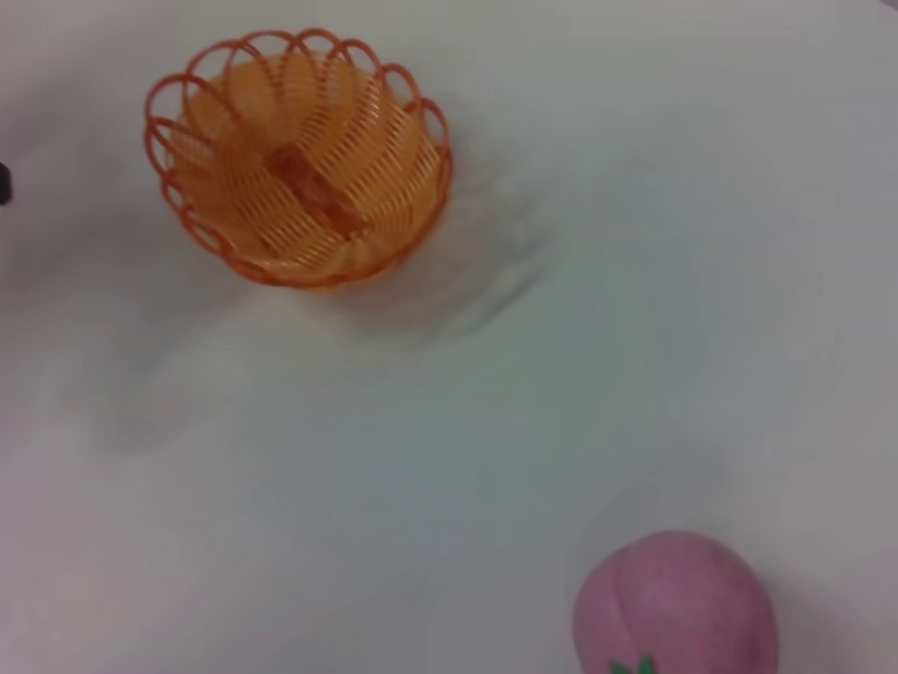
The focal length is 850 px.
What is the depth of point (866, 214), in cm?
37.5
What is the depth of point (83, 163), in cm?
48.7
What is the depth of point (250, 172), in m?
0.445
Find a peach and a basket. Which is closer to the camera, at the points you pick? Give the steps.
Peach: pixel (674, 608), depth ~ 25.9 cm
Basket: pixel (298, 156), depth ~ 44.8 cm
Comparison: 25.9 < 44.8
Answer: peach
